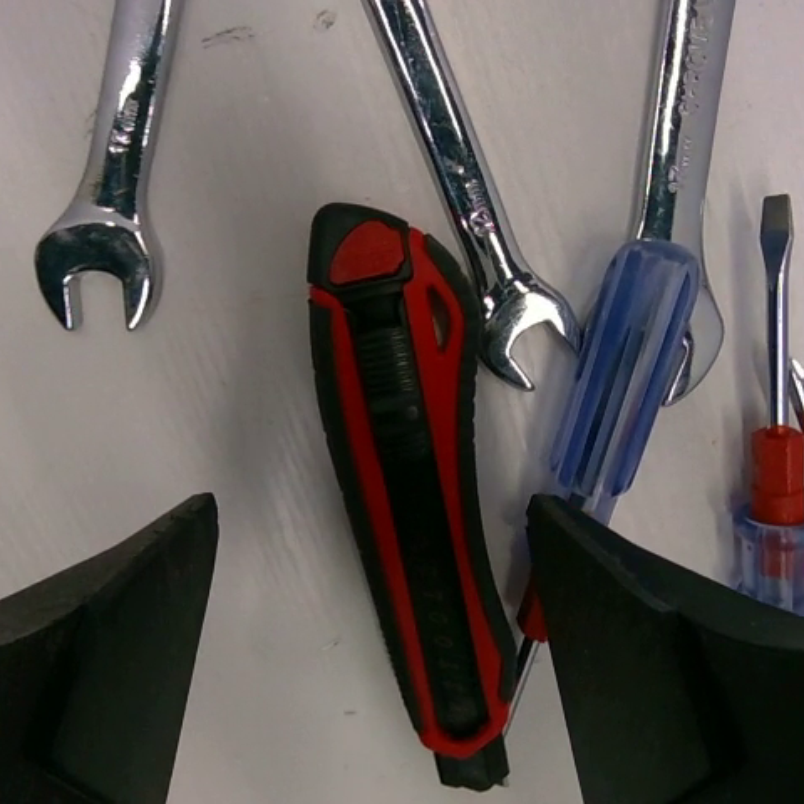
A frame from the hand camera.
From the camera's view, which side of the silver wrench at 684,101, right or left, is farther from the gripper?
right
If someone meant to list the red-and-black utility knife at 394,305 and the silver wrench at 684,101 from left to right but mistakenly went right to left, which would they name first, the red-and-black utility knife at 394,305 or the silver wrench at 684,101?
the silver wrench
Would the red-and-black utility knife at 394,305 have a bigger row number than the silver wrench at 684,101 in an image array where row 0 is the top?
yes
